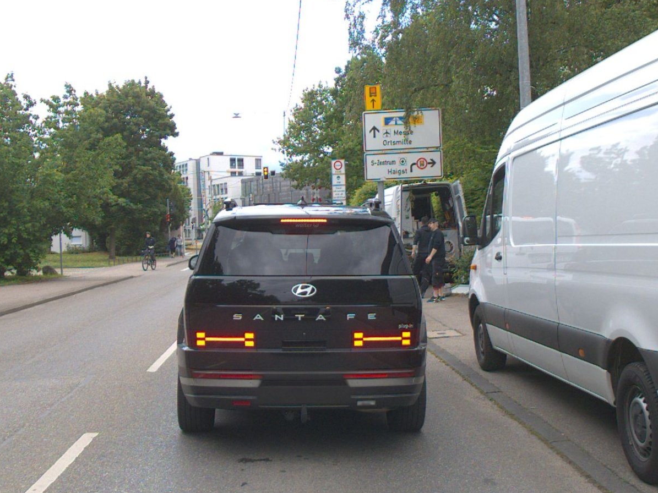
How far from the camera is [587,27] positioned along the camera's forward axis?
18.5 m

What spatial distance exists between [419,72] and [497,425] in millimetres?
16244

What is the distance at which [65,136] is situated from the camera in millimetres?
34221

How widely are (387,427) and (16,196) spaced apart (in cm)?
2811

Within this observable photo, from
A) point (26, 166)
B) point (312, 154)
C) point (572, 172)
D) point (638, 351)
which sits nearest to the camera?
point (638, 351)

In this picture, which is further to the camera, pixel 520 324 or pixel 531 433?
pixel 520 324

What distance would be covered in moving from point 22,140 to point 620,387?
97.0 feet

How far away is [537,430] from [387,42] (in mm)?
20063

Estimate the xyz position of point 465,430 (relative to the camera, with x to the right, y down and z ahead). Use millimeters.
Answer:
(1072, 1379, 7055)

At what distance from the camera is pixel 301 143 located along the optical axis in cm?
6550

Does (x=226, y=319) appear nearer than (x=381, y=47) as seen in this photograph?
Yes

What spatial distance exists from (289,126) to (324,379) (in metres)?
56.9

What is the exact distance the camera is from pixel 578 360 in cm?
662

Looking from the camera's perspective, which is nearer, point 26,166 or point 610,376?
point 610,376

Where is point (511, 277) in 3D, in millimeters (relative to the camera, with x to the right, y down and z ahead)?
(1709, 275, 8370)

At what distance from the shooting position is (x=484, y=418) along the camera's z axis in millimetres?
7351

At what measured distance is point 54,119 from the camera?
3197 cm

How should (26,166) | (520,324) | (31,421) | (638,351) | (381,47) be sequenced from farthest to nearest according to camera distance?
(26,166), (381,47), (520,324), (31,421), (638,351)

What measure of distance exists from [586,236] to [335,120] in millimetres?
55524

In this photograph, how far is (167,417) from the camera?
7427mm

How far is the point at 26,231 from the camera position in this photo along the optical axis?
1258 inches

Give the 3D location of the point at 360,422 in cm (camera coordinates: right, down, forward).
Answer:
(22, 118, 628)

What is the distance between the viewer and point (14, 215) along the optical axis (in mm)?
32014
